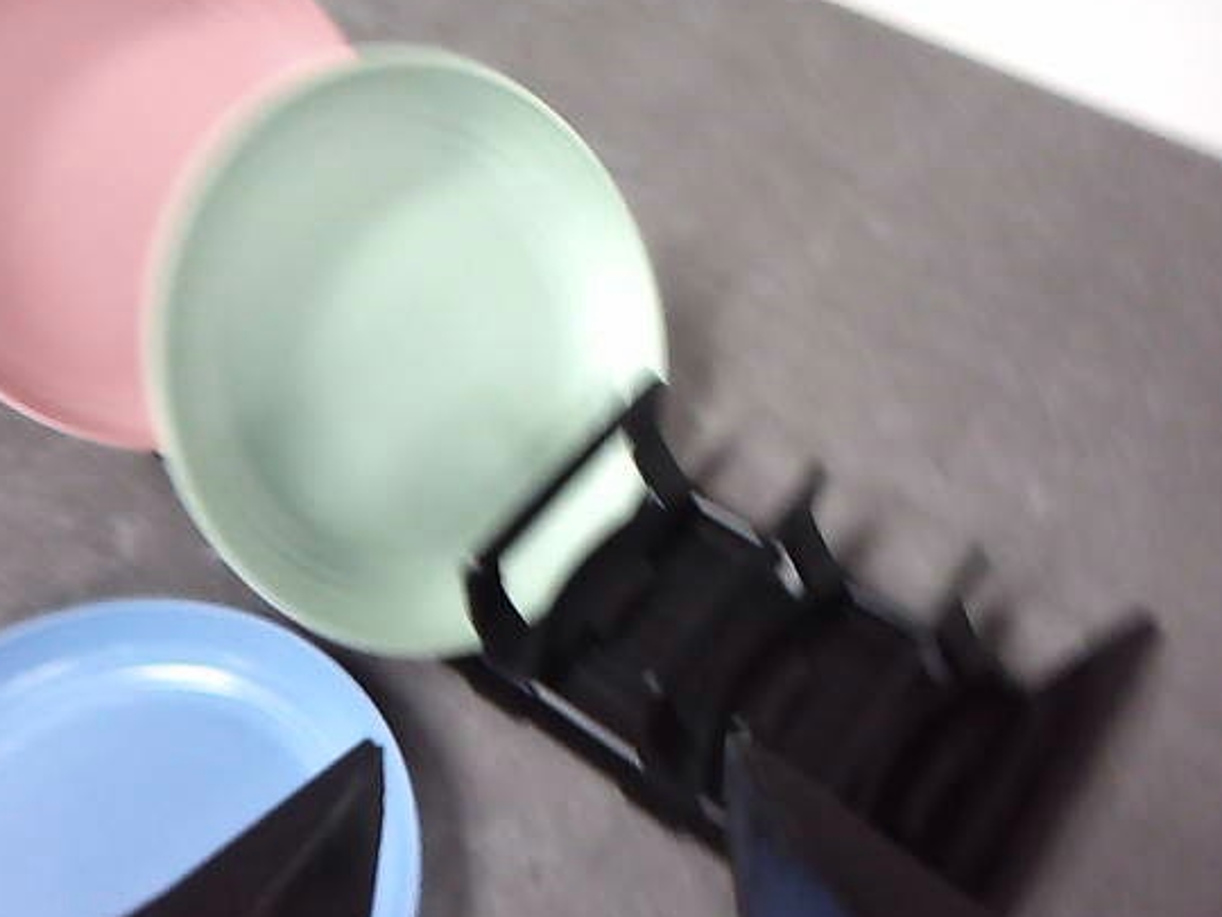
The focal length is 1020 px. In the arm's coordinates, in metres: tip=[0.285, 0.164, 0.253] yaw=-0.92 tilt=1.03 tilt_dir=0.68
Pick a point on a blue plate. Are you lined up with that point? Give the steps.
Blue plate: pixel (57, 773)
Going straight down, the gripper lands: below the image
Error right in the image ≈ -0.174 m
Error up in the image ≈ 0.095 m
Image right, in the arm's axes = (cos(yaw), sin(yaw)) = (cos(-0.92), sin(-0.92)) = (0.606, -0.796)
Image up, in the arm's axes = (-sin(yaw), cos(yaw)) = (0.796, 0.606)
Move = error right × image right + error up × image up = -0.174 × (0.606, -0.796) + 0.095 × (0.796, 0.606) = (-0.030, 0.196) m
New position = tip + move = (0.285, 0.164) + (-0.030, 0.196) = (0.255, 0.360) m
Distance to move = √((-0.030)² + 0.196²) = 0.198 m
Lined up (within 0.02 m)? 0.198 ≥ 0.02, so no
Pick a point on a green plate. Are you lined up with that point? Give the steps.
Green plate: pixel (403, 293)
Going straight down, the gripper lands: below the image
Error right in the image ≈ -0.056 m
Error up in the image ≈ 0.229 m
Image right, in the arm's axes = (cos(yaw), sin(yaw)) = (cos(-0.92), sin(-0.92)) = (0.606, -0.796)
Image up, in the arm's axes = (-sin(yaw), cos(yaw)) = (0.796, 0.606)
Move = error right × image right + error up × image up = -0.056 × (0.606, -0.796) + 0.229 × (0.796, 0.606) = (0.148, 0.183) m
New position = tip + move = (0.285, 0.164) + (0.148, 0.183) = (0.433, 0.347) m
Distance to move = √(0.148² + 0.183²) = 0.235 m
Lined up (within 0.02 m)? 0.235 ≥ 0.02, so no
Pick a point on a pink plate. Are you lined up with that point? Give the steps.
Pink plate: pixel (30, 121)
Going straight down, the gripper lands: below the image
Error right in the image ≈ -0.196 m
Error up in the image ≈ 0.296 m
Image right, in the arm's axes = (cos(yaw), sin(yaw)) = (cos(-0.92), sin(-0.92)) = (0.606, -0.796)
Image up, in the arm's axes = (-sin(yaw), cos(yaw)) = (0.796, 0.606)
Move = error right × image right + error up × image up = -0.196 × (0.606, -0.796) + 0.296 × (0.796, 0.606) = (0.117, 0.335) m
New position = tip + move = (0.285, 0.164) + (0.117, 0.335) = (0.402, 0.499) m
Distance to move = √(0.117² + 0.335²) = 0.355 m
Lined up (within 0.02 m)? 0.355 ≥ 0.02, so no
